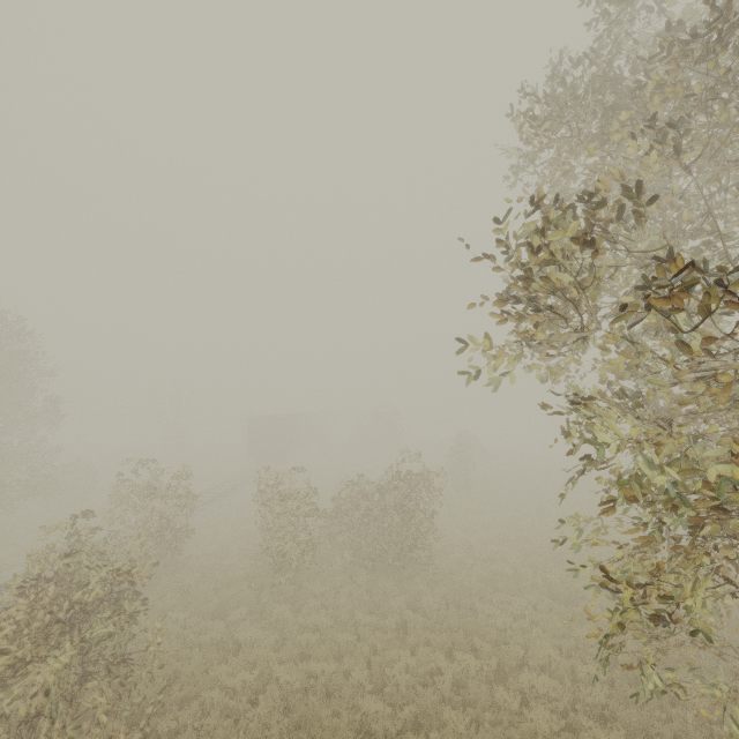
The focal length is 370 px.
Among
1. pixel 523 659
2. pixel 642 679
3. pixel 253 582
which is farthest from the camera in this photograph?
pixel 253 582

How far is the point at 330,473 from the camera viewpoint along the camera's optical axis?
33.5 metres

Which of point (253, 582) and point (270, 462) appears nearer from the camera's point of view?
point (253, 582)

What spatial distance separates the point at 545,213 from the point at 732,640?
1303cm

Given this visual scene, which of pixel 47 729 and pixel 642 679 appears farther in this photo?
pixel 47 729

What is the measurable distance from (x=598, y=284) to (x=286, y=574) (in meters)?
13.0

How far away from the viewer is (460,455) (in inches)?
1070

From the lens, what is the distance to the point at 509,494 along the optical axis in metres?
25.6

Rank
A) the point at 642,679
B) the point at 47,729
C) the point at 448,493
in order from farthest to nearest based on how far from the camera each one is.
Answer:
the point at 448,493 → the point at 47,729 → the point at 642,679

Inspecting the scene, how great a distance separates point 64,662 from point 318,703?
4.72 metres

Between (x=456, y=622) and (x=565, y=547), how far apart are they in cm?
802

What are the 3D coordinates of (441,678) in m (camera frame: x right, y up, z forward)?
(1.68, -7.17, 8.58)

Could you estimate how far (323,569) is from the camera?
14586mm

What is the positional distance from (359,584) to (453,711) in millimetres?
6289

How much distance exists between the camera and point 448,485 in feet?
98.4

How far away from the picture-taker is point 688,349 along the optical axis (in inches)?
94.0

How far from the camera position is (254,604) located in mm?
12258

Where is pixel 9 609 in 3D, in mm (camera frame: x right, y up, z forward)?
(-6122, -4078, 6289)

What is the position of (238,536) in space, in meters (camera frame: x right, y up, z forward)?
(-6.52, -8.30, 18.39)

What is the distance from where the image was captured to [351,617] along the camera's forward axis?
11.0 m

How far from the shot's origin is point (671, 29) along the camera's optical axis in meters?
4.54

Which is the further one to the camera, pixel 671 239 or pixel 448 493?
pixel 448 493
